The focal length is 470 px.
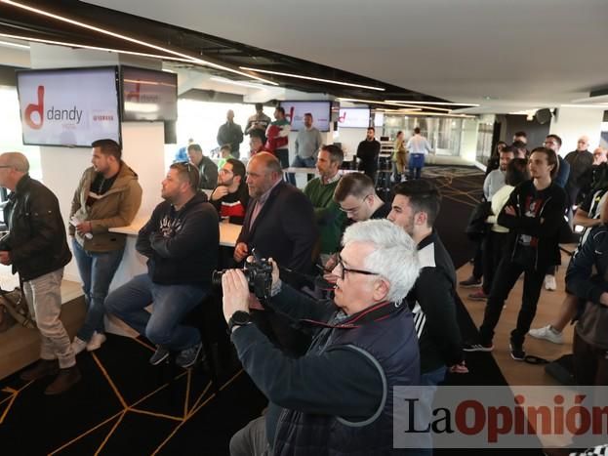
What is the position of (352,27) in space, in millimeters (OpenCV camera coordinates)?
(285, -1173, 2767)

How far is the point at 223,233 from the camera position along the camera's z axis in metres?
3.94

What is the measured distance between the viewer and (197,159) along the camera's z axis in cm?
630

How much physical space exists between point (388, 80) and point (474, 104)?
25.5ft

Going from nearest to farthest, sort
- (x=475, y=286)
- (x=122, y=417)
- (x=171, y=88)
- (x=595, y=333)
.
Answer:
(x=595, y=333) → (x=122, y=417) → (x=171, y=88) → (x=475, y=286)

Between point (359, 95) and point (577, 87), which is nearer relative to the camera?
point (577, 87)

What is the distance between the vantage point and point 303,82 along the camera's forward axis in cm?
780

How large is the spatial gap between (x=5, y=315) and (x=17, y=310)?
0.08 m

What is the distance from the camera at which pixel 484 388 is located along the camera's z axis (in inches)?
141

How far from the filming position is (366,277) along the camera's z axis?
4.87 ft

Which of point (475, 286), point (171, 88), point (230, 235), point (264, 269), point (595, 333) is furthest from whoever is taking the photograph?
point (475, 286)

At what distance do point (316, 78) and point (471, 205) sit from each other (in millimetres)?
6377

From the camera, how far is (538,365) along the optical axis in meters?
3.91

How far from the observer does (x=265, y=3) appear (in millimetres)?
2237

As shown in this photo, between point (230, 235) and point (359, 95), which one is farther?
point (359, 95)

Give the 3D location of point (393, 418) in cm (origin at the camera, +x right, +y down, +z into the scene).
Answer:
(26, 56, 139)

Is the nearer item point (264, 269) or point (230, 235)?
point (264, 269)

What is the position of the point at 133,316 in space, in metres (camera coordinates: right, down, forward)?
(-1.27, 0.66, 3.46)

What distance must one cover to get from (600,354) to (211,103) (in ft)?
38.8

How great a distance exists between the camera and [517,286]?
5.86 metres

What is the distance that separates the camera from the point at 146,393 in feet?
11.1

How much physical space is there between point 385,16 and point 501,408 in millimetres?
2741

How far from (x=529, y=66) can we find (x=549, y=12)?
2.47 meters
